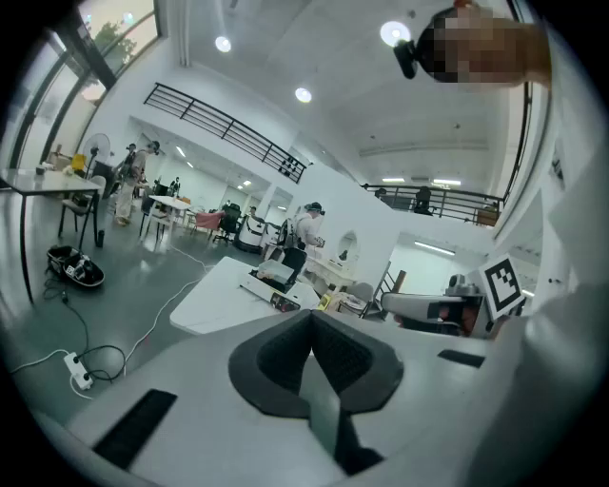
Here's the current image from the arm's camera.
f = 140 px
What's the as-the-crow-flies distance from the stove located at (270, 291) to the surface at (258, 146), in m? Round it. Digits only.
4.70
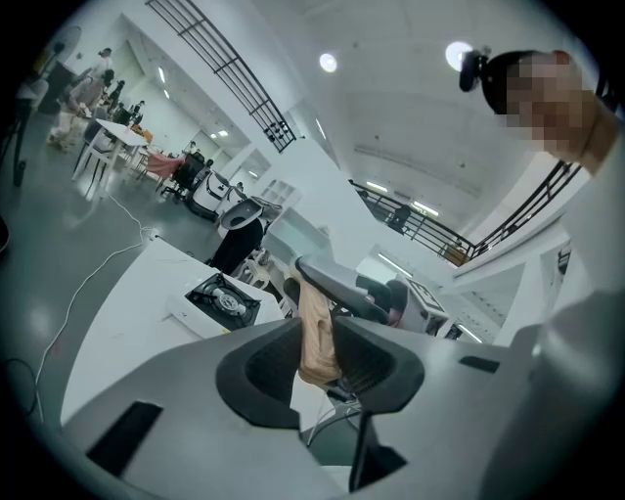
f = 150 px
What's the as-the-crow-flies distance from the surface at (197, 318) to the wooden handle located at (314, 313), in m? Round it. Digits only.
0.38
